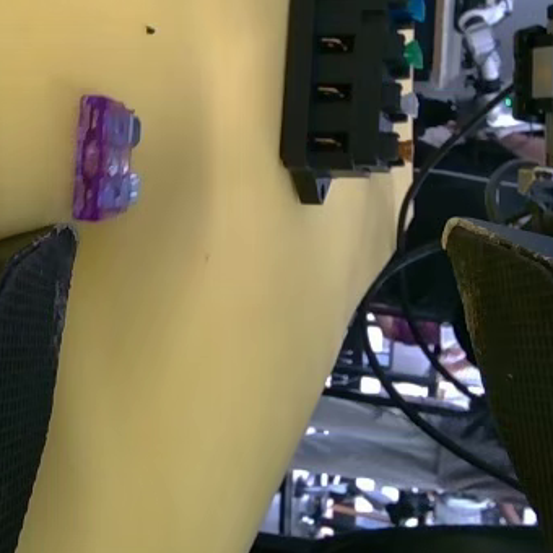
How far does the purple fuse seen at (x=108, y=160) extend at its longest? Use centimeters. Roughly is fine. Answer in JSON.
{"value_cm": 2}
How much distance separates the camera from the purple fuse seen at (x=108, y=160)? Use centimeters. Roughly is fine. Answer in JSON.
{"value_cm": 10}
